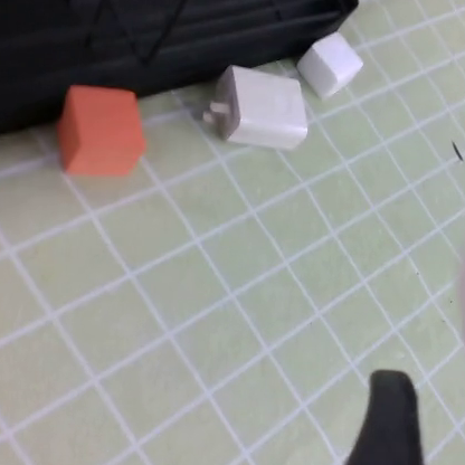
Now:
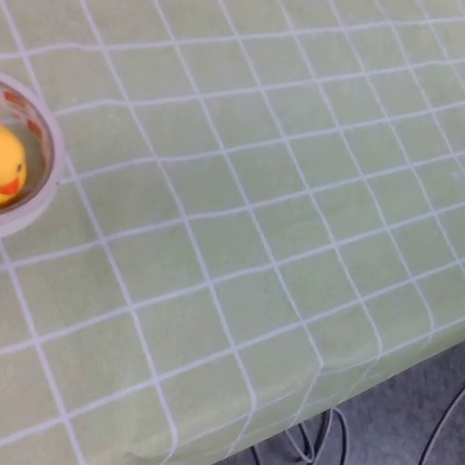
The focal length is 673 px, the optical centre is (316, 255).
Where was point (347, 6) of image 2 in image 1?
[252, 178]
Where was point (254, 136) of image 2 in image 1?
[170, 406]
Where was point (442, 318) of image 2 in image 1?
out of view
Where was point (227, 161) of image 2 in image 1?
[143, 458]
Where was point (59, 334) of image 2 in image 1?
out of view
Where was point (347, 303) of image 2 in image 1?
out of view
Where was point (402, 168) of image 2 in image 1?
[344, 371]
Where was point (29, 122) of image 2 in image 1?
out of view
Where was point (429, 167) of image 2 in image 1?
[372, 357]
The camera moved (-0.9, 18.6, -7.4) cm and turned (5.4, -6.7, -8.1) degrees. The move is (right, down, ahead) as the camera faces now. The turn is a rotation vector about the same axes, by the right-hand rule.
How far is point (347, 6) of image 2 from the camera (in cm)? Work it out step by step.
In image 1: (252, 178)
Lens distortion: small
Without the rotation = (252, 178) rotated by (-5.4, 6.7, 8.1) degrees = (338, 239)
Parallax in y = 239 − 6 = 233 px
Pixels from centre = 239 − 255 = -16 px
Depth = (focal length × move down − pixels from centre × move ahead) / parallax = (673 × 18.6 − (-16) × (-7.4)) / 233 = (12517.8 − 118.4) / 233 = 12399.4 / 233 = 53.2 cm
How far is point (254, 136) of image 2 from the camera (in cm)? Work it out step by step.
In image 1: (170, 406)
Lens distortion: small
Without the rotation = (170, 406) rotated by (-5.4, 6.7, 8.1) degrees = (224, 453)
Parallax in y = 453 − 136 = 317 px
Pixels from centre = 453 − 255 = 198 px
Depth = (focal length × move down − pixels from centre × move ahead) / parallax = (673 × 18.6 − 198 × (-7.4)) / 317 = (12517.8 − (-1465.2)) / 317 = 13983 / 317 = 44.1 cm
